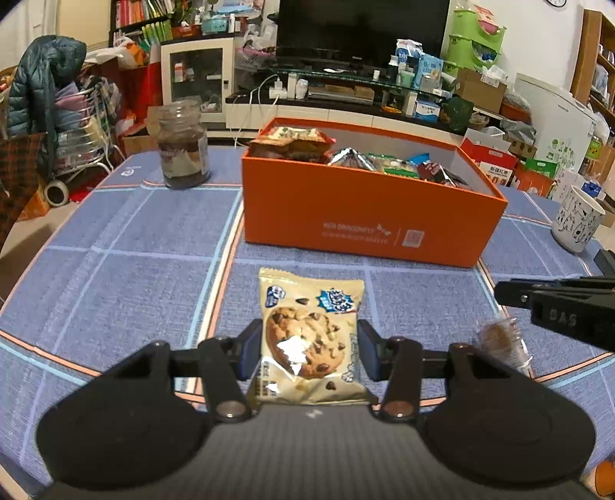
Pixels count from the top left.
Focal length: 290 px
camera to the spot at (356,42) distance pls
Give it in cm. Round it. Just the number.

138

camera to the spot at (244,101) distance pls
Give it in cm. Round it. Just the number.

140

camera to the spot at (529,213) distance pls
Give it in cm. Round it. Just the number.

49

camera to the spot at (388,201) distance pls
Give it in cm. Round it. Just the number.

27

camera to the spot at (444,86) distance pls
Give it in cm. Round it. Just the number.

153

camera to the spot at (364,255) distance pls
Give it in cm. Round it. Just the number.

33

